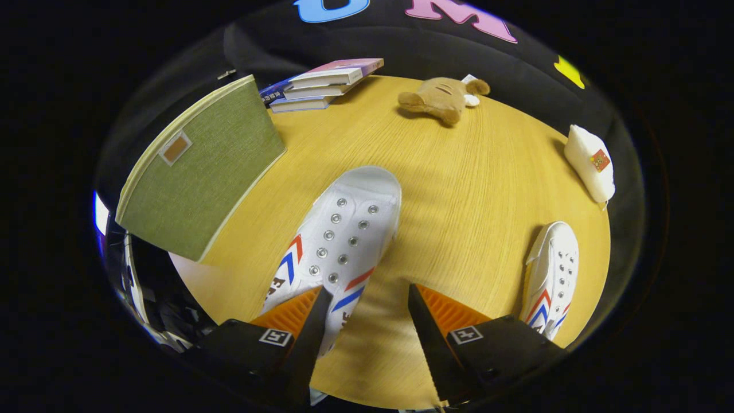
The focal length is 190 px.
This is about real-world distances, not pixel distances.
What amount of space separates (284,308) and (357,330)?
0.09m

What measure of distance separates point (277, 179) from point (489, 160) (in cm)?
33.0

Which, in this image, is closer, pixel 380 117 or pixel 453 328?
pixel 453 328

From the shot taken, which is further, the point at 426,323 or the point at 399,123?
the point at 399,123

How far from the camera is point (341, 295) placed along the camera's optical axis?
0.426 ft

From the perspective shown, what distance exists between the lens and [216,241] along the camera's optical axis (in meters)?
0.21

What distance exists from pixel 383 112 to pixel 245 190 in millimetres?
306

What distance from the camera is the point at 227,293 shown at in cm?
16.9

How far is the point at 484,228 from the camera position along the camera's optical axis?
0.19m

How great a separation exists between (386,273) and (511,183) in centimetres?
22.8

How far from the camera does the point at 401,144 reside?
10.69 inches

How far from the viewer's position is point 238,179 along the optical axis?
0.22 metres

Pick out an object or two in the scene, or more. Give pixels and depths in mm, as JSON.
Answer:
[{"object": "wooden table", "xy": [470, 189], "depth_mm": 218}]

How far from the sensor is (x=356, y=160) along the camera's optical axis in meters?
0.26

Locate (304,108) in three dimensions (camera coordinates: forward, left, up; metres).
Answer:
(0.356, 0.158, 0.286)

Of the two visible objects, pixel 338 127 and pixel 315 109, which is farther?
pixel 315 109

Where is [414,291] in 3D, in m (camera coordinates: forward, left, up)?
(0.131, -0.032, -0.068)

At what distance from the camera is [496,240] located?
179 millimetres
